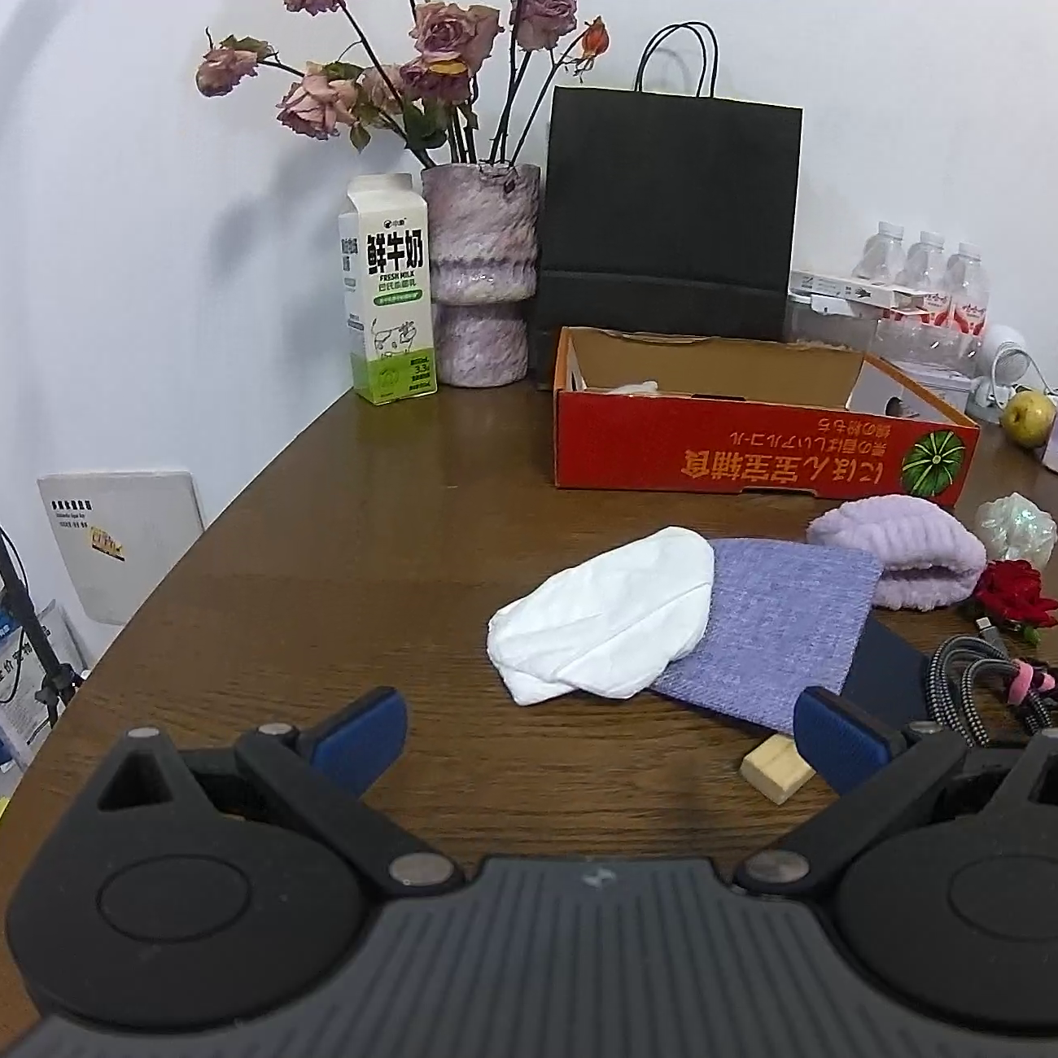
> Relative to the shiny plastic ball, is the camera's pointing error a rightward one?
no
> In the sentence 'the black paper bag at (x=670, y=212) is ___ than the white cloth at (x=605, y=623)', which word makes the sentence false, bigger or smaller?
smaller
